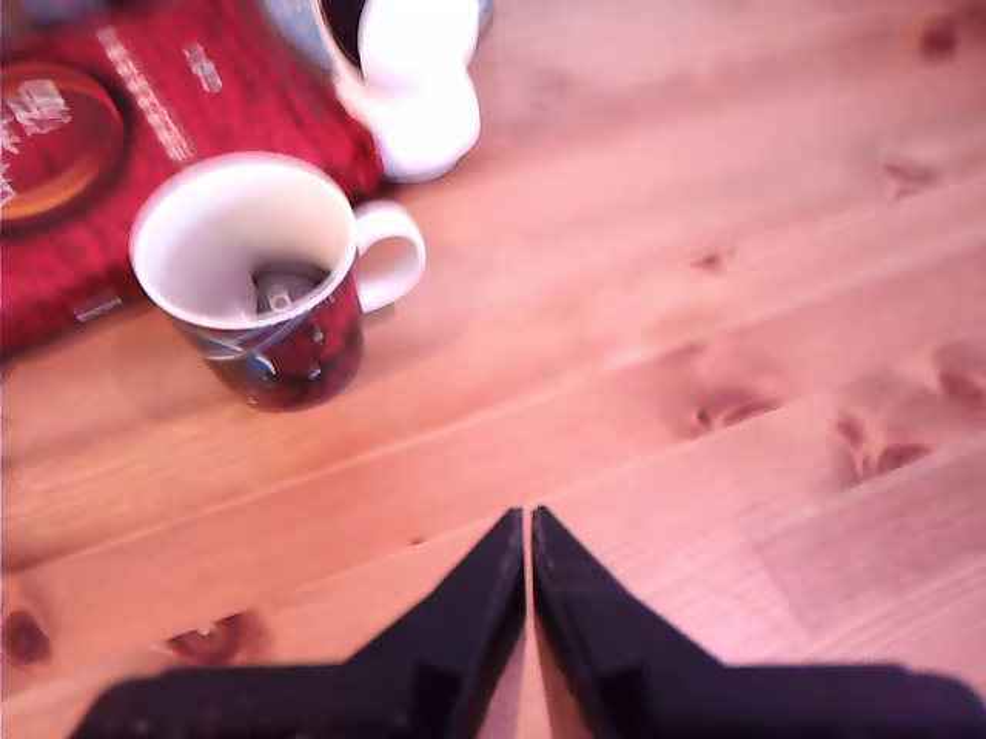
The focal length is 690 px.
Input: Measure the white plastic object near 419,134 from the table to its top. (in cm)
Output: 5.1
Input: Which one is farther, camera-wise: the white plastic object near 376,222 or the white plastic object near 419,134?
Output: white plastic object near 419,134
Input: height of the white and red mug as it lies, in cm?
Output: 8.3
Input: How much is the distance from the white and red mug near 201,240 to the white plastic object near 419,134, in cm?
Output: 13.0
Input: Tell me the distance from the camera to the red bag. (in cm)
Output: 32.1
